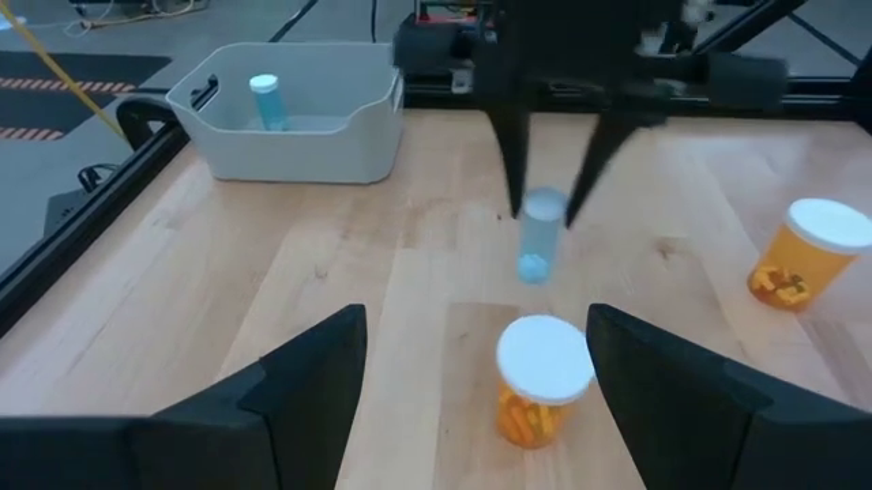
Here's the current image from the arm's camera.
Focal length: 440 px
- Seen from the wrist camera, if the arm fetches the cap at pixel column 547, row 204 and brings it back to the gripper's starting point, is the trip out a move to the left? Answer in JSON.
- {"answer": "no"}
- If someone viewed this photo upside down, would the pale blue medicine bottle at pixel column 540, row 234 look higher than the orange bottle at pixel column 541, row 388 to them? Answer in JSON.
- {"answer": "no"}
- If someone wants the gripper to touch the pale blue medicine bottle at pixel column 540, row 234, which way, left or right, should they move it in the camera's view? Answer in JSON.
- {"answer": "right"}
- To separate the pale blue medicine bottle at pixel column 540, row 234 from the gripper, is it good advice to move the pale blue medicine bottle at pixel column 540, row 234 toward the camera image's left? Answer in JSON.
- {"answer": "no"}
